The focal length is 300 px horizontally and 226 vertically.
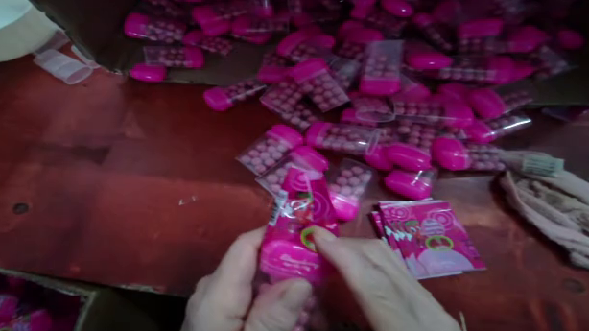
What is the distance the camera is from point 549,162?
12.05 inches

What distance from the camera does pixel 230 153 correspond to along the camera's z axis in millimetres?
312

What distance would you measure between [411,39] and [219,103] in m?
0.240

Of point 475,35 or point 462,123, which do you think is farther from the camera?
point 475,35

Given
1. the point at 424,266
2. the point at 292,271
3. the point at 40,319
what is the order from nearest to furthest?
the point at 292,271
the point at 424,266
the point at 40,319

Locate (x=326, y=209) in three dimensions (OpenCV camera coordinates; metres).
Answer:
(0.016, 0.030, 0.180)

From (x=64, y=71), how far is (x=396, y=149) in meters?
0.392

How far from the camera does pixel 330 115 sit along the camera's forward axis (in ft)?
1.050

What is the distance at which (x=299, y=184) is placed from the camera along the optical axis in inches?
6.66

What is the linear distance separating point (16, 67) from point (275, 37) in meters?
0.344

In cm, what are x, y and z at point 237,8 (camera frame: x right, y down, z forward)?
(-6.7, -25.0, 31.9)

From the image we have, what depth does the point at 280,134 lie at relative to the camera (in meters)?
0.307

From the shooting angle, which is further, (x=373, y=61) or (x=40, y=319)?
(x=40, y=319)

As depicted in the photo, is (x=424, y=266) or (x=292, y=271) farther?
(x=424, y=266)

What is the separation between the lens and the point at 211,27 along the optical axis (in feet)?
1.041

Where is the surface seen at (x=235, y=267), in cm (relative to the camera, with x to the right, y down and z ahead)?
(-3.0, 6.5, 16.3)

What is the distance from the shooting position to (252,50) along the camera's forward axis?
0.352 m

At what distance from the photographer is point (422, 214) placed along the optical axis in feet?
0.981

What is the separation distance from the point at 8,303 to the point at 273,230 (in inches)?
16.63

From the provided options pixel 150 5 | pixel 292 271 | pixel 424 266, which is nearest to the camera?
pixel 292 271

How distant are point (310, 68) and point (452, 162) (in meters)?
0.173

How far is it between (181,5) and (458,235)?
444 mm

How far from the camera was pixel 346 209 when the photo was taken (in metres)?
0.294
